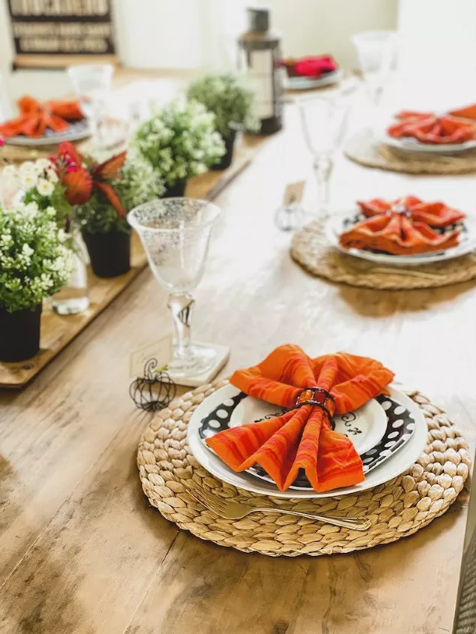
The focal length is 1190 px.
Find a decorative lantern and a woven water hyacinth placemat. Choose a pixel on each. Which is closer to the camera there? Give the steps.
Decorative lantern: at (263, 69), depth ≈ 259.9 cm
Woven water hyacinth placemat: at (290, 530), depth ≈ 121.1 cm
Compare the depths: 121.1 < 259.9
Answer: woven water hyacinth placemat
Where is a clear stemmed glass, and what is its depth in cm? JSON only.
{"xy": [179, 267], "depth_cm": 149.3}
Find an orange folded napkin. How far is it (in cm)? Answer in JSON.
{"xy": [305, 417], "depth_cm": 130.1}
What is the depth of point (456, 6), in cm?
347.5
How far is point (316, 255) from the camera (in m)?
1.879
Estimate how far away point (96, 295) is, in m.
1.782
